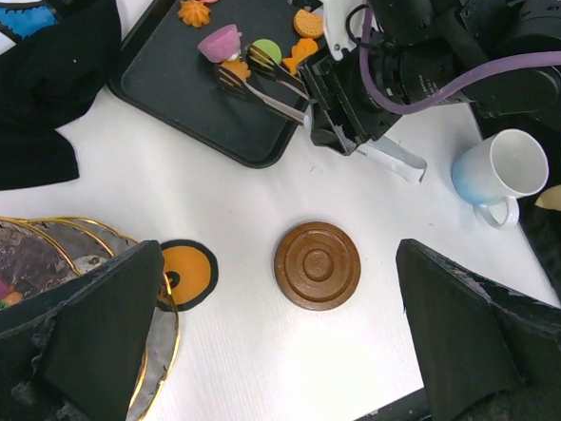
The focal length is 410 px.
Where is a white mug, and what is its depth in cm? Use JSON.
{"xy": [497, 166], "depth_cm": 55.3}
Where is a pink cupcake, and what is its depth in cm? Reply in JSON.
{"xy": [221, 41], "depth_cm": 50.8}
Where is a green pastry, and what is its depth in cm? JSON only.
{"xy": [266, 50], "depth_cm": 56.5}
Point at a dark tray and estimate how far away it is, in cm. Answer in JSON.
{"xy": [179, 84], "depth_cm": 53.1}
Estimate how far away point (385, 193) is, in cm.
56.1
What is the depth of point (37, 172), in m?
0.459
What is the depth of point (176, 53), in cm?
54.0
